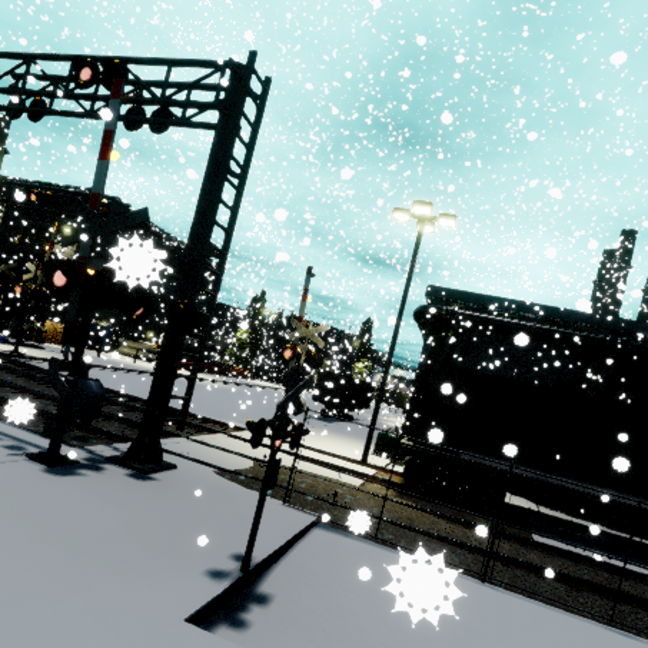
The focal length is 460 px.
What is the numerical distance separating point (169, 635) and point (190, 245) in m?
7.65

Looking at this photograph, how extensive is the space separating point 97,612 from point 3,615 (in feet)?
2.55

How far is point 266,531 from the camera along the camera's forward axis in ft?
24.5

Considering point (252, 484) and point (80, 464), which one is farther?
point (252, 484)

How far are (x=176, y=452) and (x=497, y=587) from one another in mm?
7730

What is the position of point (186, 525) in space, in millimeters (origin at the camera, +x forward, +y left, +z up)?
(6882, 2159, -3199)

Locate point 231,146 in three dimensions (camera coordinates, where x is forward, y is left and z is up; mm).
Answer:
(9938, 1927, 3584)

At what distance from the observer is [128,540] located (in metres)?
5.91

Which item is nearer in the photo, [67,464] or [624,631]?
[624,631]

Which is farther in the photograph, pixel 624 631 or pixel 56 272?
pixel 56 272

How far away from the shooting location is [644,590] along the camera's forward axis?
30.5 feet

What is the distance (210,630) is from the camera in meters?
5.09

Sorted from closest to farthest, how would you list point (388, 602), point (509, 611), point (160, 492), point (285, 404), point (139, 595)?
point (139, 595) < point (285, 404) < point (388, 602) < point (509, 611) < point (160, 492)

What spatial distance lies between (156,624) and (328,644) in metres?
2.23

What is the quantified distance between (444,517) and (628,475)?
539 centimetres

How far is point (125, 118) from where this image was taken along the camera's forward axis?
38.9ft

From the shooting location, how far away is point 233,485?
9741 millimetres

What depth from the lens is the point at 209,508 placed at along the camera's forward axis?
25.9 ft

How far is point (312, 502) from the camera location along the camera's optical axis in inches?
379

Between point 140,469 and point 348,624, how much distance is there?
5.37 meters

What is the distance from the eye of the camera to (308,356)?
20059 millimetres

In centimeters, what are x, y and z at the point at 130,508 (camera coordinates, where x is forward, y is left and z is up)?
(705, 310, -299)

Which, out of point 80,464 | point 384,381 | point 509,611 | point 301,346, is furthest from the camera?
point 301,346
